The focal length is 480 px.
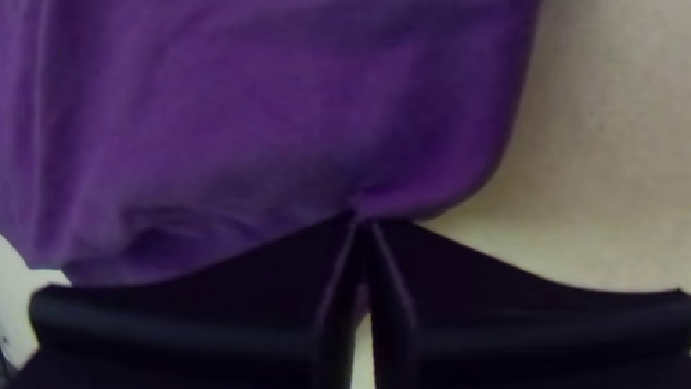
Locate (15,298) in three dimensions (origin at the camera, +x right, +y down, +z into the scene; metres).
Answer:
(-0.278, 0.104, 0.330)

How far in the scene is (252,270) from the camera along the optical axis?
0.213ft

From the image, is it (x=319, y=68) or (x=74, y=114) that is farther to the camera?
(x=74, y=114)

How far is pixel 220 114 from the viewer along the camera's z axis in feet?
0.391

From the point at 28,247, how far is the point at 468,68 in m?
0.216

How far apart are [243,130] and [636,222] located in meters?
0.098

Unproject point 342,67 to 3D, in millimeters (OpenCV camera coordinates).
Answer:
(-1, -28, 102)

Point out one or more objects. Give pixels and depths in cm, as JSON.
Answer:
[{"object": "shirt", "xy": [258, 32], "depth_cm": 10.8}]

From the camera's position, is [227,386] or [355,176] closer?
[227,386]

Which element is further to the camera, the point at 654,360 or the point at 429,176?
the point at 429,176

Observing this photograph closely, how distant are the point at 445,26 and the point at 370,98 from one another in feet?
0.073

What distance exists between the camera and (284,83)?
0.360 ft

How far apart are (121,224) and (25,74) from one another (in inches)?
3.06

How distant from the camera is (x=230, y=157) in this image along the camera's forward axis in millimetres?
119

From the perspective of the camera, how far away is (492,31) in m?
0.087

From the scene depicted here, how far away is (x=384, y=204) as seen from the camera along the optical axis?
4.23 inches

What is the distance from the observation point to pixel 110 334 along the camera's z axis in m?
0.041

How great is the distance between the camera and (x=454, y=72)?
9.3cm
